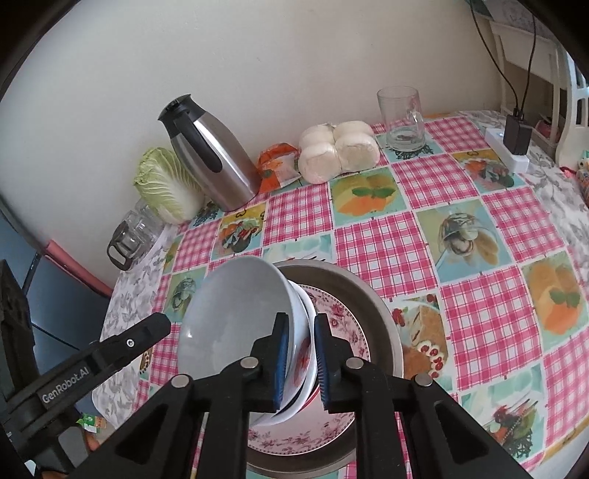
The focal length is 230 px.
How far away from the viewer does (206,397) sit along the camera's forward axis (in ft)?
0.21

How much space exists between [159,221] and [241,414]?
679mm

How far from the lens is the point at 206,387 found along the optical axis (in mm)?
68

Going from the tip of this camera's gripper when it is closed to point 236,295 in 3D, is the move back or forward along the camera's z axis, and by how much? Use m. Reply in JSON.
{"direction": "forward", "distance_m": 0.041}

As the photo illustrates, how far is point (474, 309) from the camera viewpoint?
196mm

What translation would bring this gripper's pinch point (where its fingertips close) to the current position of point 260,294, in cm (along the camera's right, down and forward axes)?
(-2.9, -1.1, 3.5)

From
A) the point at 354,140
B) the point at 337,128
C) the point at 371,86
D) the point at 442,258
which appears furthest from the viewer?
the point at 371,86

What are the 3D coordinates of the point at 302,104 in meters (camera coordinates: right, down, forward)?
(0.009, -0.378, 0.459)

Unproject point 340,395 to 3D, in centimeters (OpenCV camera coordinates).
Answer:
(1.4, 4.6, 6.6)

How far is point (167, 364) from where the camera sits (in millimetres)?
331

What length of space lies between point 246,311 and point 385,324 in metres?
0.12

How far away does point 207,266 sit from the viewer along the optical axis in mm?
419

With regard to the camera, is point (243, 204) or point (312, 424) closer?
point (312, 424)

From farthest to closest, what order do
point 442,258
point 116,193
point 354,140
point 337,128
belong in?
1. point 116,193
2. point 337,128
3. point 354,140
4. point 442,258

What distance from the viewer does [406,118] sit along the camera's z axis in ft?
1.00

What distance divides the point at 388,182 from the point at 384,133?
18.7cm

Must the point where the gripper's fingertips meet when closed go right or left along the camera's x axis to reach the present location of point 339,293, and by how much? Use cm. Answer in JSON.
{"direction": "right", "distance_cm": 3.9}

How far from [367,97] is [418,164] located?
247 mm

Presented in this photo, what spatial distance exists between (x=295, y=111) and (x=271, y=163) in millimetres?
172

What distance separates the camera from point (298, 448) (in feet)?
0.49

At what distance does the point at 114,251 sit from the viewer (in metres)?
0.55

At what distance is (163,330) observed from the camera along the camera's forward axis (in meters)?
0.14

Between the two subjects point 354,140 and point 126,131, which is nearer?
point 354,140

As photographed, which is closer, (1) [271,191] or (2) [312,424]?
(2) [312,424]

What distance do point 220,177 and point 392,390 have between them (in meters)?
0.46

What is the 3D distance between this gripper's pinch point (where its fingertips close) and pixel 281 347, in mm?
38

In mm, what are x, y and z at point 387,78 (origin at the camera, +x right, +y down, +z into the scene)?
(212, -432, 381)
